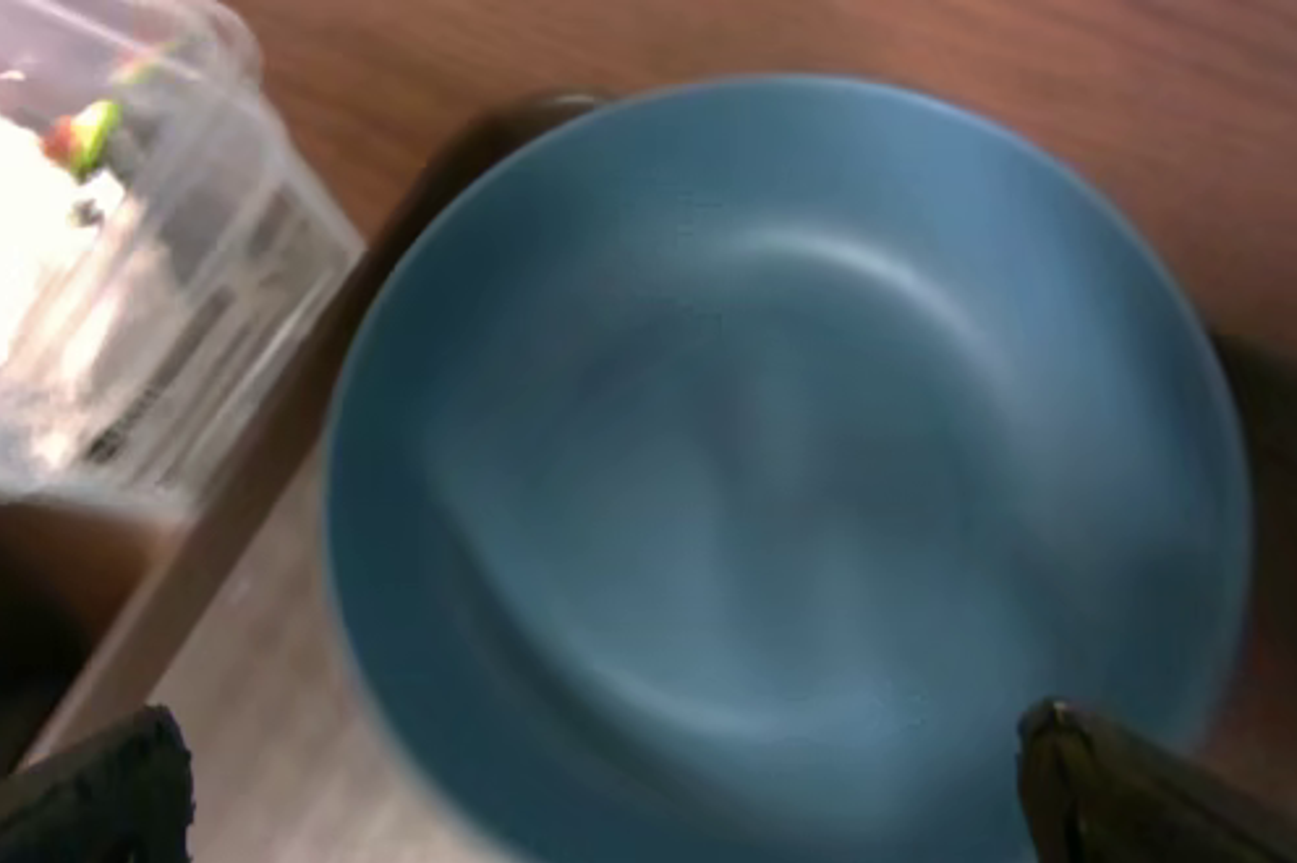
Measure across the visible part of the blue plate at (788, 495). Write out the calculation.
Actual span ~ 20.2 cm
Edge pixels: (328, 503), (1248, 503)
Apparent span = 1248 - 328 = 920 px
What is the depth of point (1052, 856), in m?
0.090
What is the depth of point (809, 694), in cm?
21.5
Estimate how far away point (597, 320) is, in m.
0.255
